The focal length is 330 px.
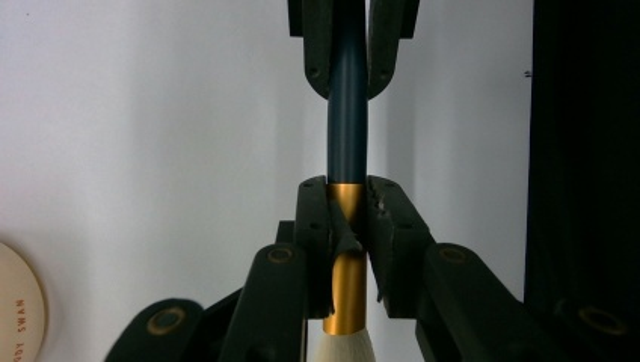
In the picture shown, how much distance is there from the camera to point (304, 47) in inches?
3.81

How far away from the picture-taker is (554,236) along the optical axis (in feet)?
0.57

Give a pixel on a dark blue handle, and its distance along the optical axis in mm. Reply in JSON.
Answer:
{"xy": [347, 113], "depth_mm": 88}

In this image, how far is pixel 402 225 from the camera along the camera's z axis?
0.226 feet

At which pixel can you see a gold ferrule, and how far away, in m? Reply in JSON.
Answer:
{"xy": [346, 294], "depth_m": 0.081}

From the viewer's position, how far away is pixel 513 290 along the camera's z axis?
0.508 ft

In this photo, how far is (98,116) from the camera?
19.2cm

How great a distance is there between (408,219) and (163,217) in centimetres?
15.7

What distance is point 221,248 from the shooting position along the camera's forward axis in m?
0.18

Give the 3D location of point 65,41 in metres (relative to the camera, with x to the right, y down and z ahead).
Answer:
(-0.153, -0.084, 0.195)

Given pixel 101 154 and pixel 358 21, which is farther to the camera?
pixel 101 154

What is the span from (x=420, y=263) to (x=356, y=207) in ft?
0.08

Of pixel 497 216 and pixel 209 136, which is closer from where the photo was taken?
pixel 497 216

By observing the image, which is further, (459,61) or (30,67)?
(30,67)

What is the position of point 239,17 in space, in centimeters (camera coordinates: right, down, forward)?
(-4.4, -8.8, 17.6)

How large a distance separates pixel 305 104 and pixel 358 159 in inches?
3.61

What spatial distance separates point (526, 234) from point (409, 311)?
11.3cm

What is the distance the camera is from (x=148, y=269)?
187 millimetres

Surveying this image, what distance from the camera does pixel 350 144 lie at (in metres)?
0.09
